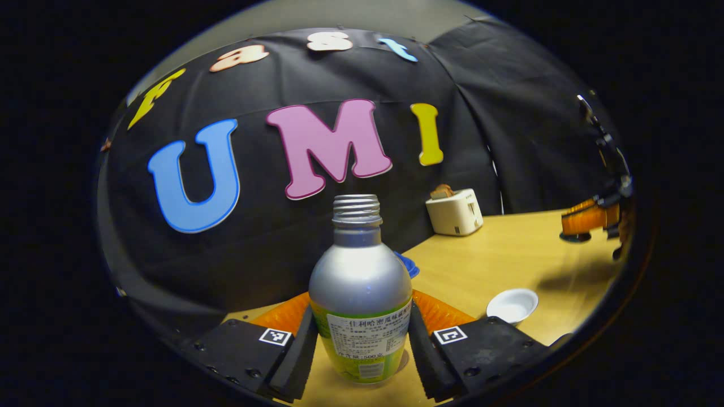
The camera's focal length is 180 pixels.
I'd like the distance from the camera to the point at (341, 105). 0.498 m
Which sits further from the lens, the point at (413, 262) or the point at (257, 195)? the point at (413, 262)
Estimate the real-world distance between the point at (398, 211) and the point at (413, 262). 0.226 m
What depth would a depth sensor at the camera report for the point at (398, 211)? 0.657 m
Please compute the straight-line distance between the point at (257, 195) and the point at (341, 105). 0.405 m
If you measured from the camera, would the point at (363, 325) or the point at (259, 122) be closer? the point at (363, 325)
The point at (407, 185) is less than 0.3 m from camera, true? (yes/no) no
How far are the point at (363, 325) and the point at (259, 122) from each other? 0.554 m
